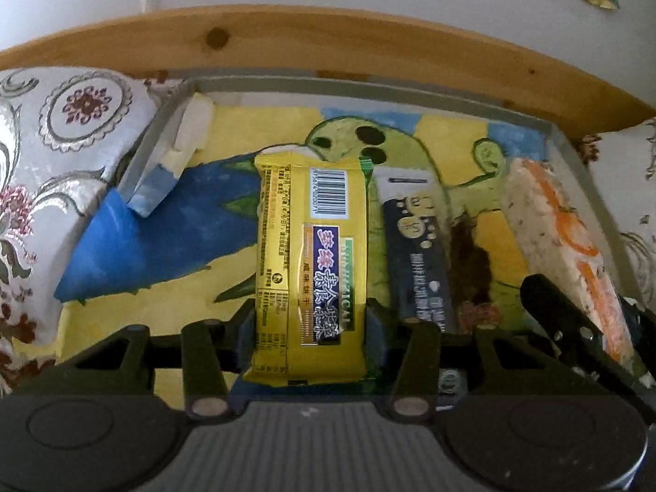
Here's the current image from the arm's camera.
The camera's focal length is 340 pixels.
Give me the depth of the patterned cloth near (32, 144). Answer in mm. 165 mm from the camera.
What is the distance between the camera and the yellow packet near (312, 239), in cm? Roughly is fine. Approximately 14 cm.
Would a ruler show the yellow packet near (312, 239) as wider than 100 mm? no
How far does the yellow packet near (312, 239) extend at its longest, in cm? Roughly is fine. About 10 cm, I think.
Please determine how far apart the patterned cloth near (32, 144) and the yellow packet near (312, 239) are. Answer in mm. That's roughly 194 mm.
